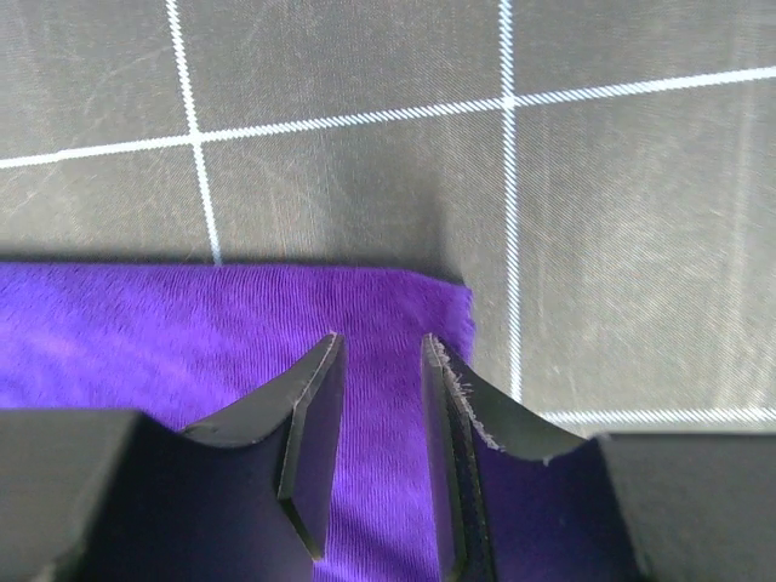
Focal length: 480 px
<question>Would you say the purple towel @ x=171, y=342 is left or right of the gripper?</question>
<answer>left</answer>
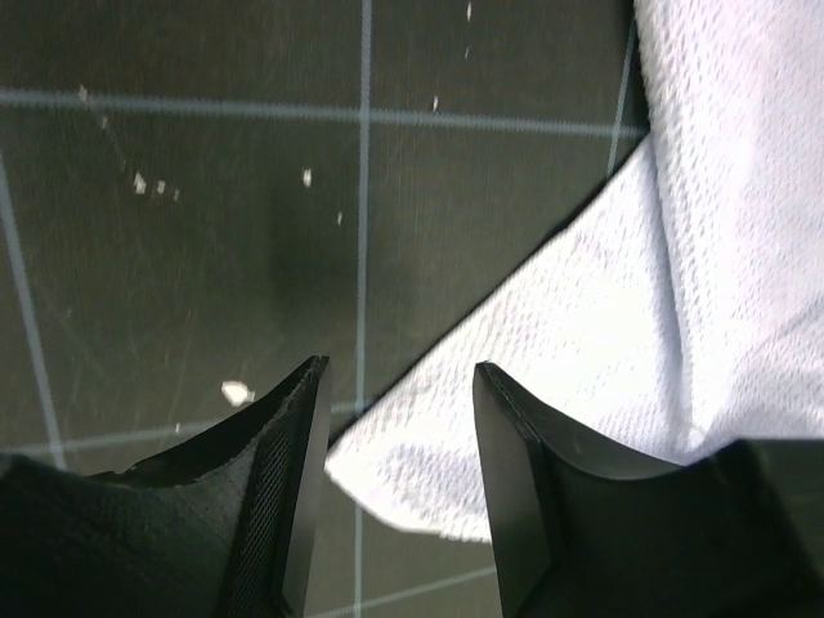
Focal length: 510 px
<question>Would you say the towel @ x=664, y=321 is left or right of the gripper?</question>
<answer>right</answer>
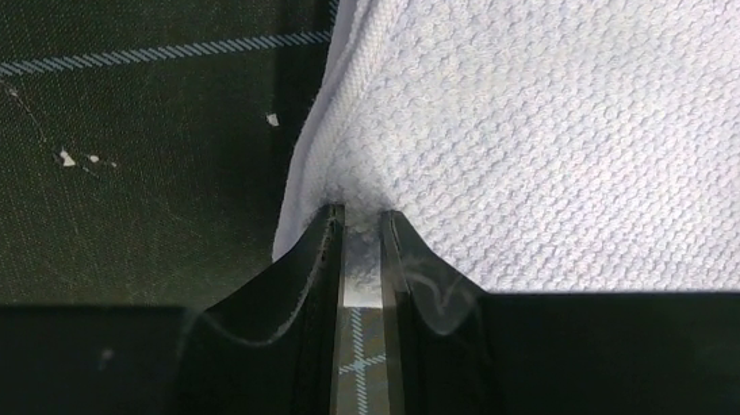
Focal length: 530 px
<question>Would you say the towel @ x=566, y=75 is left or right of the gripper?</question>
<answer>right</answer>
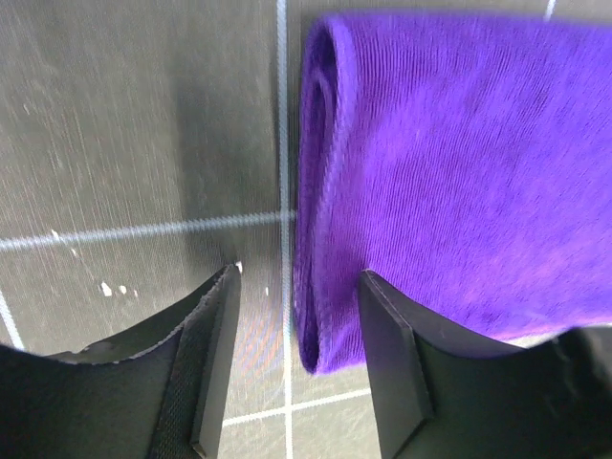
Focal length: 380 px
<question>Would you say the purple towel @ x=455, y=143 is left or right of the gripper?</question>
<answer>right</answer>
